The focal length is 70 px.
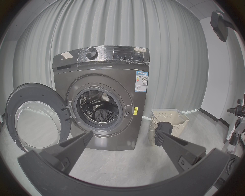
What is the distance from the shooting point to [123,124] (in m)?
0.437

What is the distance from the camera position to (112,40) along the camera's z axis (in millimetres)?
664

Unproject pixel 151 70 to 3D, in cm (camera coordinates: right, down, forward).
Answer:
(42.5, -39.5, 87.3)

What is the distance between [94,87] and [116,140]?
0.440 metres

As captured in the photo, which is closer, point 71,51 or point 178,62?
point 71,51

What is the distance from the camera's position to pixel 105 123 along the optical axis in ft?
1.683

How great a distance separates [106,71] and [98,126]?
40.5 cm

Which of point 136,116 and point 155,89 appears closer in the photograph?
point 136,116

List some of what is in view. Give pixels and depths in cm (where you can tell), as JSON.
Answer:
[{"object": "machine", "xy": [102, 102], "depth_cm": 69.7}, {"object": "open door", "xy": [36, 115]}]

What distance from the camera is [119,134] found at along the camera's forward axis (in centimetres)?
46.5

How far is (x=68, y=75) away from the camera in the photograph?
0.310 meters

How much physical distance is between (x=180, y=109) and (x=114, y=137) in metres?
1.463

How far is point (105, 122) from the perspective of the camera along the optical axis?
20.58 inches

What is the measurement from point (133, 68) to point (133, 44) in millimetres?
694

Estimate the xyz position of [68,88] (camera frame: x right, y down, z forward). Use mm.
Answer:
(-335, -59, 339)

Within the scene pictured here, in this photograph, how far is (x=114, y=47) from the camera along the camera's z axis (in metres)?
0.282

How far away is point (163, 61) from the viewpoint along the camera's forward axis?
825mm

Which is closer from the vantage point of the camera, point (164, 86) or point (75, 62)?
point (75, 62)
